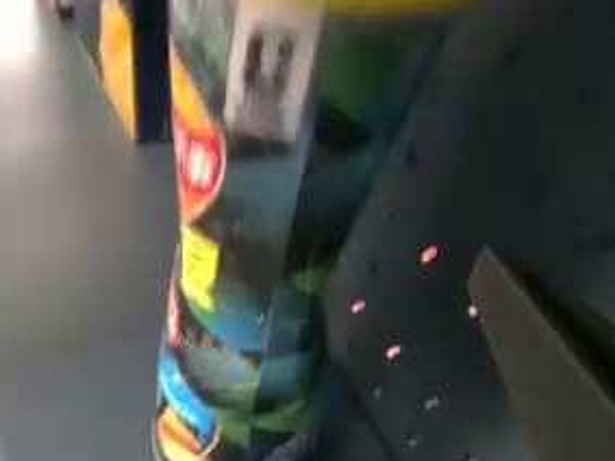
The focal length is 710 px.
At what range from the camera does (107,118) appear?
437 mm

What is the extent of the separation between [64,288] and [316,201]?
204 mm

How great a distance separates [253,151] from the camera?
158mm

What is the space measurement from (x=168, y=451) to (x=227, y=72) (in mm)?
164

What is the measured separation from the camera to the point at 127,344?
1.017ft

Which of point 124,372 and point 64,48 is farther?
point 64,48

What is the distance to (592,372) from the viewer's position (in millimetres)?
100

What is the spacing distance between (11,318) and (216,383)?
144mm

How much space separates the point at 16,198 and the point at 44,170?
0.03 metres

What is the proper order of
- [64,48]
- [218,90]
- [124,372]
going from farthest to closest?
[64,48] → [124,372] → [218,90]

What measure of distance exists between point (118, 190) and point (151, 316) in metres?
0.10

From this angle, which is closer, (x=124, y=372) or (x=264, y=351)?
(x=264, y=351)

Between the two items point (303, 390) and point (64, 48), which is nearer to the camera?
point (303, 390)

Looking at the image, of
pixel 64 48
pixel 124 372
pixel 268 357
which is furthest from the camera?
pixel 64 48

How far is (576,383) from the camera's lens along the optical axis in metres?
0.10

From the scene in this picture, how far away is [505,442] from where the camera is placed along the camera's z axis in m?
0.24

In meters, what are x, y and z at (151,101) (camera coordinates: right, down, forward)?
(-0.092, -0.076, 0.411)

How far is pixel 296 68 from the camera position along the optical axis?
14.3cm

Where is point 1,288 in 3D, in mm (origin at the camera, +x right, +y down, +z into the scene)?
(-149, 27, 325)

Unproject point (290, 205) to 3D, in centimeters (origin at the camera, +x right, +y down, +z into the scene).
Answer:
(-0.5, -0.6, 16.7)

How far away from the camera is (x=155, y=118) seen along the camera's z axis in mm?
419

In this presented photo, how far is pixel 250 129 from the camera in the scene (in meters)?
0.15
